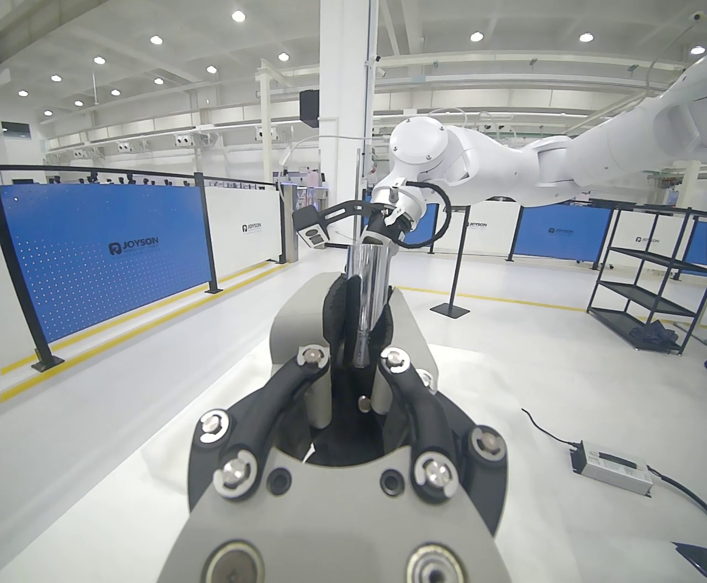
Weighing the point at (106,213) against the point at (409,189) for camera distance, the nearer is the point at (409,189).
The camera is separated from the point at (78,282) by 1.66 m.
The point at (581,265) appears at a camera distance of 4.32 m.
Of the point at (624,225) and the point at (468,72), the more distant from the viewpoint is the point at (468,72).
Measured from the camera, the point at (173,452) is 0.38 m away.
